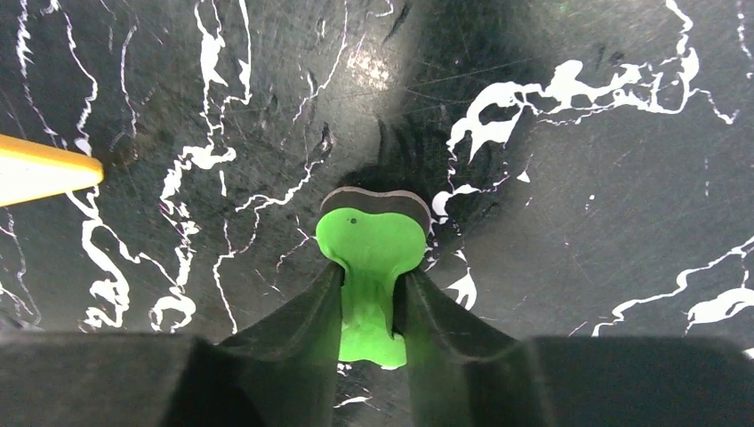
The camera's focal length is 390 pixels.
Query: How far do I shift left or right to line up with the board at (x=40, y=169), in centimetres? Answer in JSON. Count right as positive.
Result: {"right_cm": -10.5}
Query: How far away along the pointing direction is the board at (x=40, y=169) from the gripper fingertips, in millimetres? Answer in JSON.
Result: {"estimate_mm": 13}
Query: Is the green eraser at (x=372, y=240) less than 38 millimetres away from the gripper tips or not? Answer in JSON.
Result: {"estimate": true}
